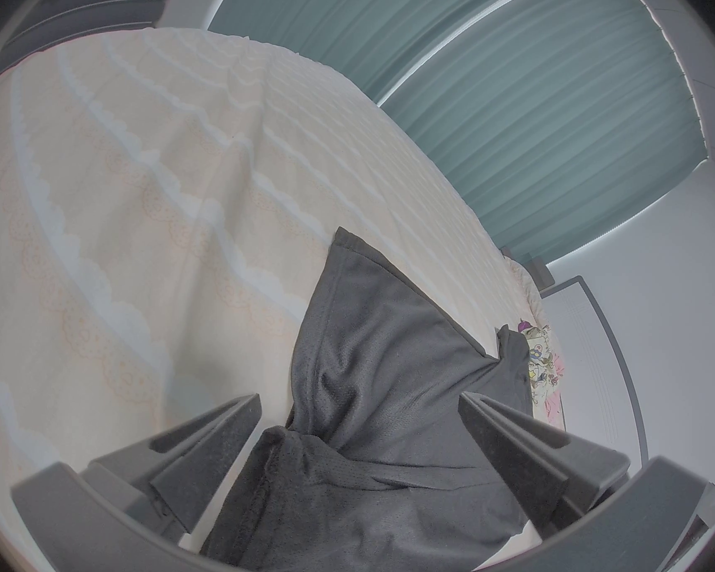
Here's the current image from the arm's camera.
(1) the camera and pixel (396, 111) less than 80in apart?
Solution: yes
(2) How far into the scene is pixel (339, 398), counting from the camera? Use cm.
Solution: ~12.2cm
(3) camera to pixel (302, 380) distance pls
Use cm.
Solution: ~11.5cm
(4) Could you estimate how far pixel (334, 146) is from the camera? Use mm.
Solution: ~301mm
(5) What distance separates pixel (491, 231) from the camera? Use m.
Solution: ~1.533m
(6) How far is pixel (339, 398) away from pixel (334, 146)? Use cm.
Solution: ~33.7cm
